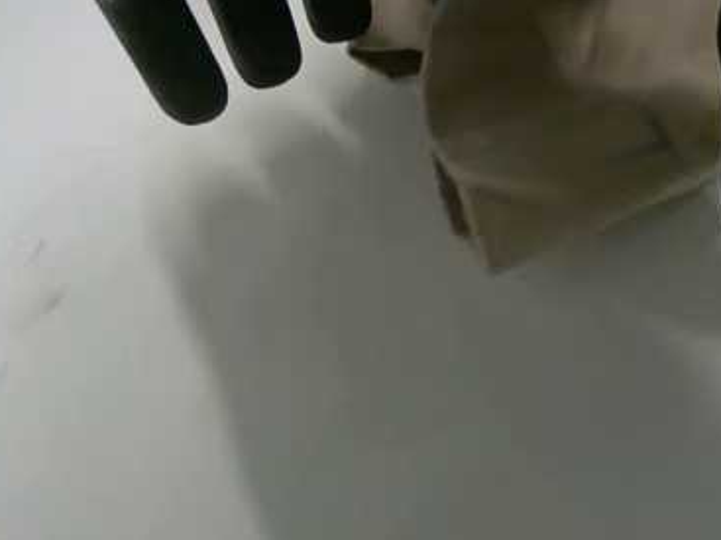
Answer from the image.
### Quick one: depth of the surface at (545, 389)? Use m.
Seen from the camera, the surface at (545, 389) lies at a depth of 0.126 meters.

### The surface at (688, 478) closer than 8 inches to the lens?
yes

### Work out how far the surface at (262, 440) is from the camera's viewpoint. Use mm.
The estimated depth of the surface at (262, 440) from the camera is 141 millimeters.

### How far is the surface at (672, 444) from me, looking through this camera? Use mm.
The estimated depth of the surface at (672, 444) from the camera is 113 millimeters.

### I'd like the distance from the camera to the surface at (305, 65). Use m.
Seen from the camera, the surface at (305, 65) lies at a depth of 0.220 meters.

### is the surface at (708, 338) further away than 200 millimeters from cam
no

